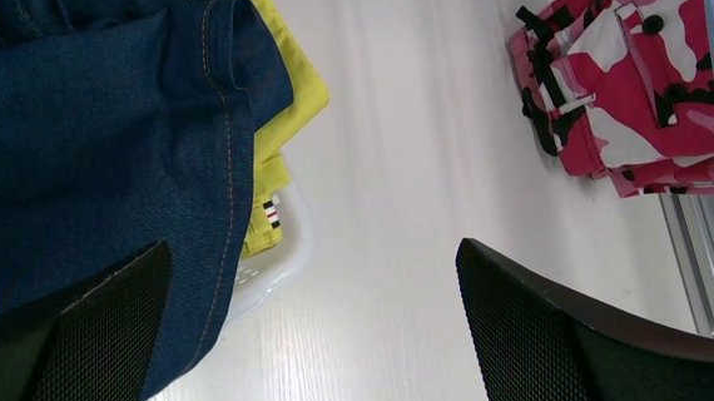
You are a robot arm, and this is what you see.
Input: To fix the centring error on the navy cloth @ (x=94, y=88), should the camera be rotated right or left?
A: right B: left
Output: B: left
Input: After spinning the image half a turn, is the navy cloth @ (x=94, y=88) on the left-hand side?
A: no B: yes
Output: A: no
